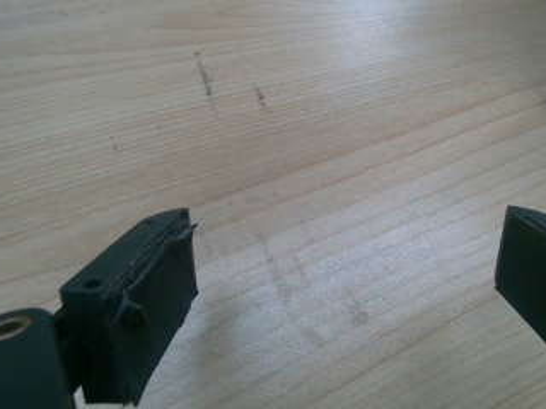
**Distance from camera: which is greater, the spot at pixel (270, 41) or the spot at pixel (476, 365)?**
the spot at pixel (270, 41)

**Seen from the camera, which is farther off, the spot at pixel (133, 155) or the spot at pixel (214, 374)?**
the spot at pixel (133, 155)

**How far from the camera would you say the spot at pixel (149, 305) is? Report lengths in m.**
0.075 m

